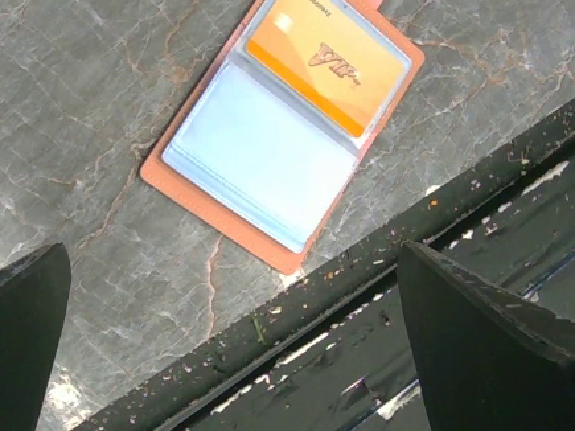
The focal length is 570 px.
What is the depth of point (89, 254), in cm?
29.6
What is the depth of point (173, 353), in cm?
31.1
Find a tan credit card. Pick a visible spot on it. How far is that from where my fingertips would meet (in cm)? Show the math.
Where the fingertips would meet: at (232, 257), depth ≈ 14.9 cm
Tan credit card: at (311, 44), depth ≈ 32.1 cm
Ahead = object depth − fingertip depth = 32.1 − 14.9 = 17.2 cm
Right of the fingertips ≈ 4.2 cm
Down from the fingertips ≈ -9.8 cm
Total distance = √(ahead² + right² + down²) = √(17.2² + 4.2² + (-9.8)²) = 20.2 cm
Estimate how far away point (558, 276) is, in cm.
38.7
